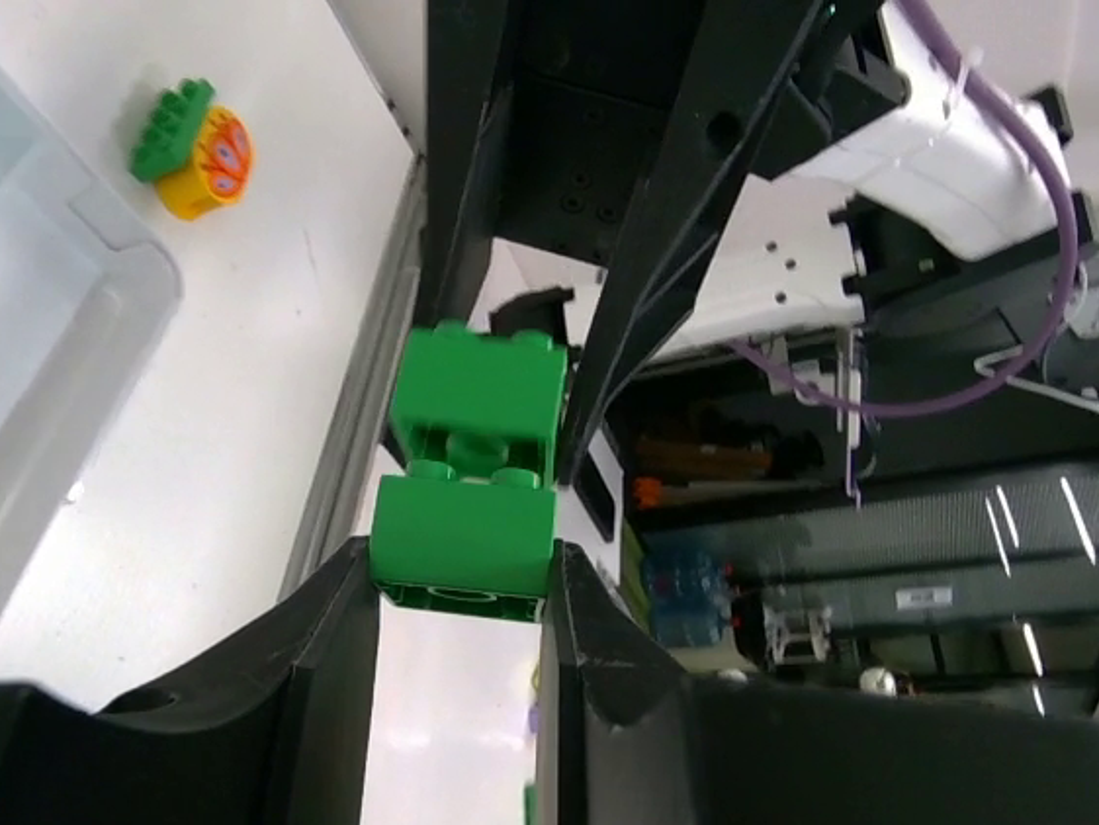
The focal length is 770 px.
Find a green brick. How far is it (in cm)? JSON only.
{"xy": [478, 401], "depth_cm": 14.8}
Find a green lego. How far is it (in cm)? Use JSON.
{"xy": [165, 147], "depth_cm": 39.5}
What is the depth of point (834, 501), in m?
4.170
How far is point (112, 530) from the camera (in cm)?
35.9
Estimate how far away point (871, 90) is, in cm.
27.6
